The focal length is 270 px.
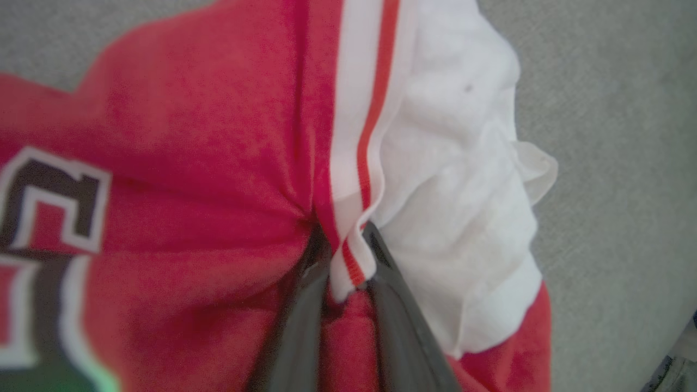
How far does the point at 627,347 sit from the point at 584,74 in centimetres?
16.8

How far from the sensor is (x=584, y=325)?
0.140 metres

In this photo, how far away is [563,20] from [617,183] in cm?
9.6

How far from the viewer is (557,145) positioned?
0.132 metres

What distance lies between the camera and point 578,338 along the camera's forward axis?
5.48 inches

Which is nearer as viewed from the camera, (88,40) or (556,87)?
(88,40)

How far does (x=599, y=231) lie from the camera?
140 mm

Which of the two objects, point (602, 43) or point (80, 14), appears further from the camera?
point (602, 43)

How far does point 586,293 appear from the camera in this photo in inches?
5.47

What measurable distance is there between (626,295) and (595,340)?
3.4 centimetres

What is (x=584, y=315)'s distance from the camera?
13.9cm

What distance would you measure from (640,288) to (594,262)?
0.172 ft

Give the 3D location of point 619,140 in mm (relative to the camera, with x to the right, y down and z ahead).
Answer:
(155, -28, 144)

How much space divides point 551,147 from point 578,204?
0.034 metres

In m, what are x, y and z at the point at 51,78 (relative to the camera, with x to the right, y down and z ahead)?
(-0.105, -0.040, 0.089)

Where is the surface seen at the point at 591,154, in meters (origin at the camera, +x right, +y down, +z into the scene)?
(0.131, -0.019, 0.138)

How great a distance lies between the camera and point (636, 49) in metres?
0.153

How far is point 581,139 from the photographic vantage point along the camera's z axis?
0.448 feet

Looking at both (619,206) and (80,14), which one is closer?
(80,14)

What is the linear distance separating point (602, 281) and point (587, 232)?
0.106ft

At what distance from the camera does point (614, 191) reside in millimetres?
143
